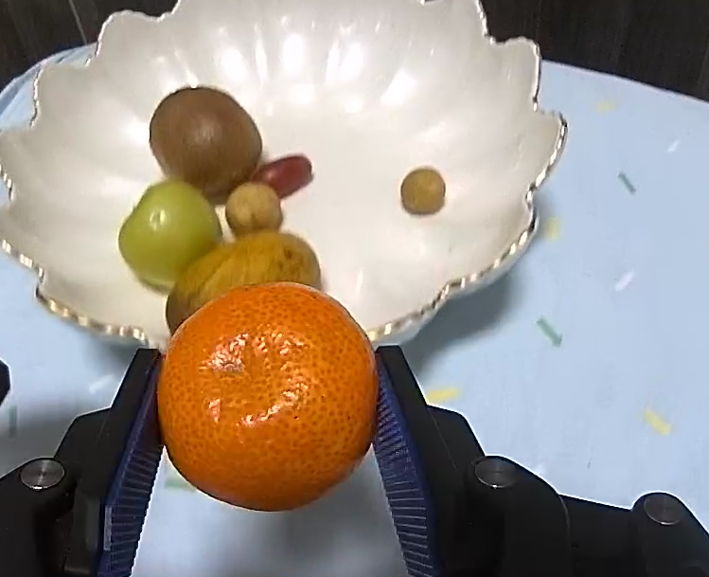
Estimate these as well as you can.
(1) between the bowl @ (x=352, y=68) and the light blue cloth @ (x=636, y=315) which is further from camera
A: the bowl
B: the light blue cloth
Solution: A
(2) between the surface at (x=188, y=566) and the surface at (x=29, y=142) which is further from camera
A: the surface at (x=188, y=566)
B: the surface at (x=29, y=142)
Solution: B
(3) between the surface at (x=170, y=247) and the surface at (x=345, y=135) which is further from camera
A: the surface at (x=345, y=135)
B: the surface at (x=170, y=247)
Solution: A
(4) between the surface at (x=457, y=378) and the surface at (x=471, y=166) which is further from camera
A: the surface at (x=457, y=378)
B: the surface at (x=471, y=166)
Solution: B
